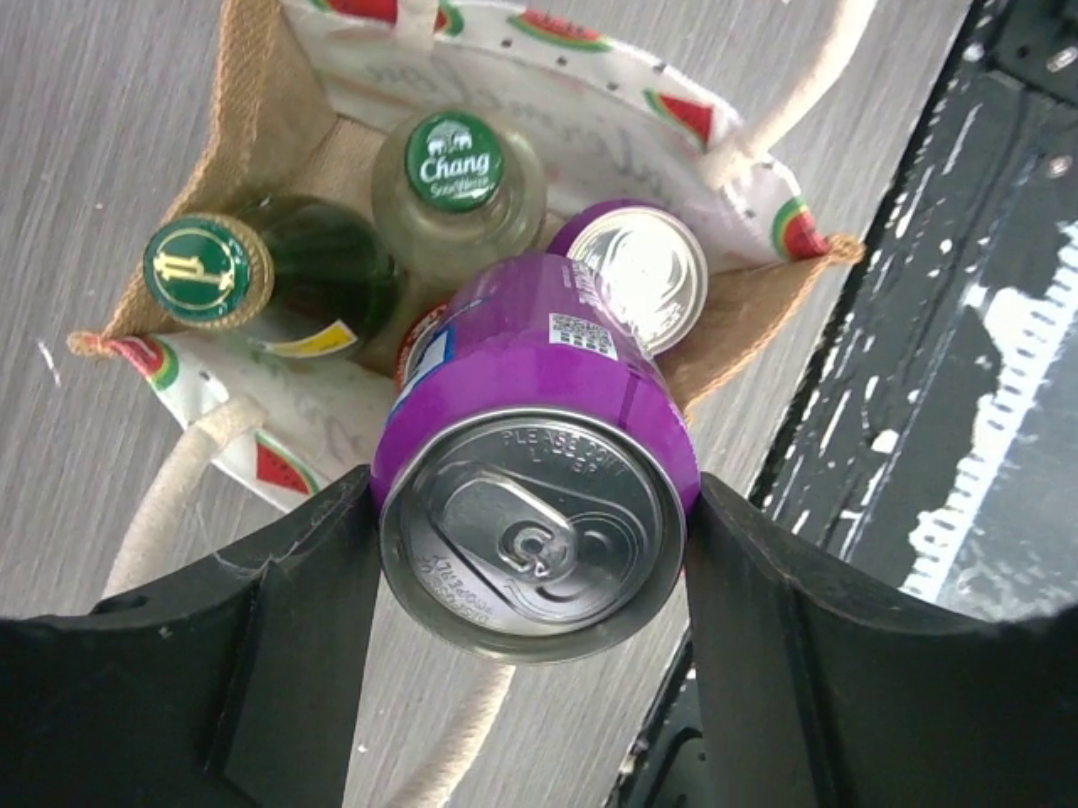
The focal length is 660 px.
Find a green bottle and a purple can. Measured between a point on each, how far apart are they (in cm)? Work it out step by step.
Green bottle: at (253, 270), depth ≈ 16.0 cm
Purple can: at (632, 270), depth ≈ 23.5 cm
Offset in the image plane ≈ 10.4 cm
Depth offset = 23.5 − 16.0 = 7.5 cm
Distance = √(offset in the image plane² + depth offset²) = √(10.4² + 7.5²) = 12.8 cm
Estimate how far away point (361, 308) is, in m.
0.243
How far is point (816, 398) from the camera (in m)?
0.373
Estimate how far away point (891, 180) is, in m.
0.359
